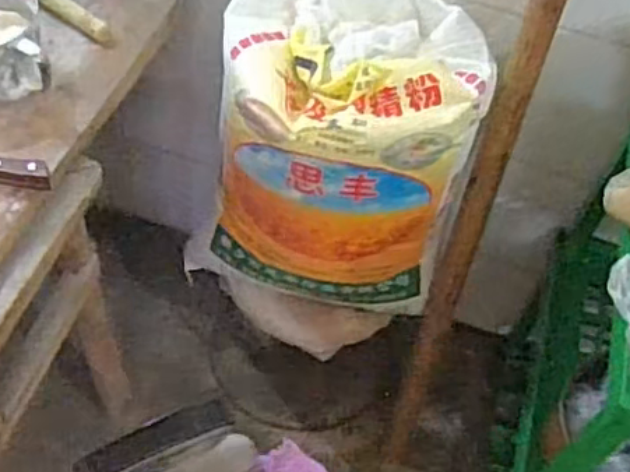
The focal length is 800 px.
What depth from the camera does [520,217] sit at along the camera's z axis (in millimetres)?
1361

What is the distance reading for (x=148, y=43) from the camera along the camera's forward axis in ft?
3.428

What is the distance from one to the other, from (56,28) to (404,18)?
459 millimetres

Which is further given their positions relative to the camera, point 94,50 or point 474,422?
point 474,422

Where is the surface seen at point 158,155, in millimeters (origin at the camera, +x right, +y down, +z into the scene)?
(-282, -143, 1442)

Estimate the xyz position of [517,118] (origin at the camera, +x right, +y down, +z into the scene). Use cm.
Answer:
(26.5, -15.4, 108.1)

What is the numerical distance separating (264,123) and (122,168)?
1.665 feet

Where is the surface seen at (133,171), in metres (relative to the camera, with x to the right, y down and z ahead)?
(-0.330, -0.117, 1.453)

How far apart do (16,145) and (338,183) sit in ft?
1.299

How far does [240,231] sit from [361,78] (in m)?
0.303

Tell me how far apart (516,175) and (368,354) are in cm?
41.7

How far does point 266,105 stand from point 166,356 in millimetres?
724

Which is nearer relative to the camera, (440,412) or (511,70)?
(511,70)

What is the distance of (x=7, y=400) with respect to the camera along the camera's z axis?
38.10 inches

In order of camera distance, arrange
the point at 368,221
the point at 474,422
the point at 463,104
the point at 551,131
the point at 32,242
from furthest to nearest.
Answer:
the point at 474,422 → the point at 551,131 → the point at 368,221 → the point at 463,104 → the point at 32,242

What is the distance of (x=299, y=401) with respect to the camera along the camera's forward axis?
5.126 ft

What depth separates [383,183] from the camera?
1.069m

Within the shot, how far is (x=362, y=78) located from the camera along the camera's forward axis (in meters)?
1.015

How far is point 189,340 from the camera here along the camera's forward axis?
5.188 ft

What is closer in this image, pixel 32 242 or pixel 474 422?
pixel 32 242

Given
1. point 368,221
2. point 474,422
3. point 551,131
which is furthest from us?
point 474,422

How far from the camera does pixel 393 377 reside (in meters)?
1.468

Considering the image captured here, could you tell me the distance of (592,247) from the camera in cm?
125.4
